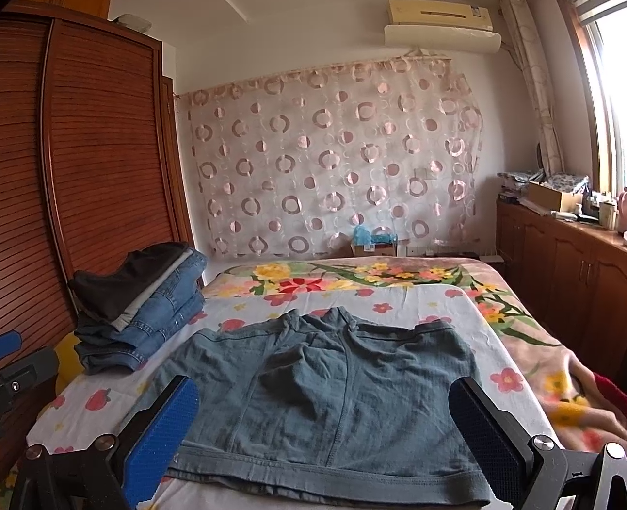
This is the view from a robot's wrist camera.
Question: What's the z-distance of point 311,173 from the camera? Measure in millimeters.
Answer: 2249 mm

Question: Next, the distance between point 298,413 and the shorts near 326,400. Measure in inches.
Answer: 1.0 in

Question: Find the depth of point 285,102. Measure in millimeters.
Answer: 2144 mm

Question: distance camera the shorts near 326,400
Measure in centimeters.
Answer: 23.4 cm

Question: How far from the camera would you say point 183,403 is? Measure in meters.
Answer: 0.091 m

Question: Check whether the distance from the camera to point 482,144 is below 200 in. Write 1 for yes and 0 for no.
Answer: 1

